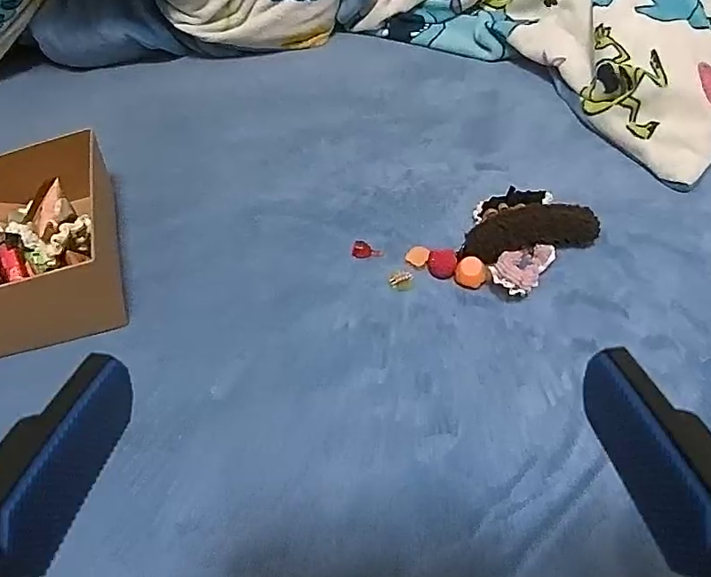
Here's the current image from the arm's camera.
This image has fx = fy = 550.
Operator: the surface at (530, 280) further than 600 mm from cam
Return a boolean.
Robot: False
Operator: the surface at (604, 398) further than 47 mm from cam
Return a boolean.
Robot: True
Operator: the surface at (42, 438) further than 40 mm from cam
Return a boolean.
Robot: True
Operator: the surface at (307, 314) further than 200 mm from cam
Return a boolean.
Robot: True
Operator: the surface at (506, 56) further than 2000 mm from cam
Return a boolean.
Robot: False
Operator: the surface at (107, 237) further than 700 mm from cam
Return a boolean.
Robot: False
